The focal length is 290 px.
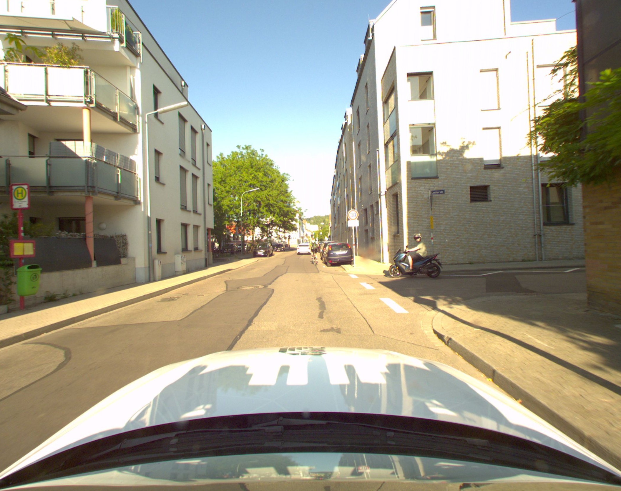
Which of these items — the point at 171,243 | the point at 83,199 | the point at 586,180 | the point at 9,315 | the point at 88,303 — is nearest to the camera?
the point at 586,180

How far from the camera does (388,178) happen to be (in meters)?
17.2

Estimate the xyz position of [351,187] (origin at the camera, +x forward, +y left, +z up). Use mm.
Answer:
(29797, -4145, 6022)

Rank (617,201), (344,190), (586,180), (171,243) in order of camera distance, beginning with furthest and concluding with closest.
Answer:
(344,190) > (171,243) > (586,180) > (617,201)

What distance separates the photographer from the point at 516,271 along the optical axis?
1210cm

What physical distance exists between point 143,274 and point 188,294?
4299mm

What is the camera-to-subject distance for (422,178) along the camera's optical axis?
567 inches

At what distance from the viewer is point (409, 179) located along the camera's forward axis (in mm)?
14395

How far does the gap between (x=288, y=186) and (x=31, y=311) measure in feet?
150

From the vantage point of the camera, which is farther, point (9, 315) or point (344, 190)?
point (344, 190)

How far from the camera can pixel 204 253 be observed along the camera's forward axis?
18.9 meters

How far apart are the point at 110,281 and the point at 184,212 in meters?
6.49

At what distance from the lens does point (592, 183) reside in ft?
15.9

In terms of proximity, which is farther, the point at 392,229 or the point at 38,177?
the point at 392,229

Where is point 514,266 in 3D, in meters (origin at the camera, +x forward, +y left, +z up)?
(12.99, -8.91, -0.90)

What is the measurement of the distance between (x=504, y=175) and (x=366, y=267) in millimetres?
8004

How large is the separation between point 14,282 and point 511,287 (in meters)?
13.1

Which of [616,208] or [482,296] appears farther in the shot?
[482,296]

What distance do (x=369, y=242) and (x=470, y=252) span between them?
25.5 feet

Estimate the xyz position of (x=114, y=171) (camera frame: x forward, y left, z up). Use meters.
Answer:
(9.97, 7.15, 2.64)

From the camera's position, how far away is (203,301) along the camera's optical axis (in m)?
7.18

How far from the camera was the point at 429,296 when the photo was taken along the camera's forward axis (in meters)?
7.38

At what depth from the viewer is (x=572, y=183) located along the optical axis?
197 inches
